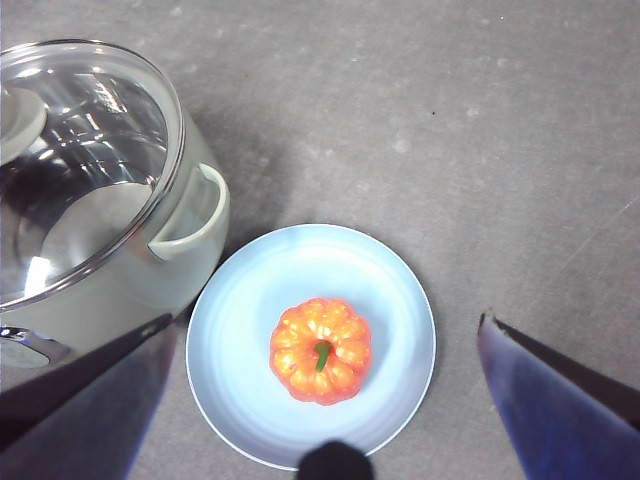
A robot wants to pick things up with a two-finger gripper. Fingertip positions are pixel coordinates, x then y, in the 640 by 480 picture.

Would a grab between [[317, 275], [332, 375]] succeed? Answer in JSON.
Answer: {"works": false, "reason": "finger_hits_object"}

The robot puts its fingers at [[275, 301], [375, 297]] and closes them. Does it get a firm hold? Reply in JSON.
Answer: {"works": false, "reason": "slips"}

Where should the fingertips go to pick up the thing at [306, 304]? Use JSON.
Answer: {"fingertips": [[268, 378], [375, 331]]}

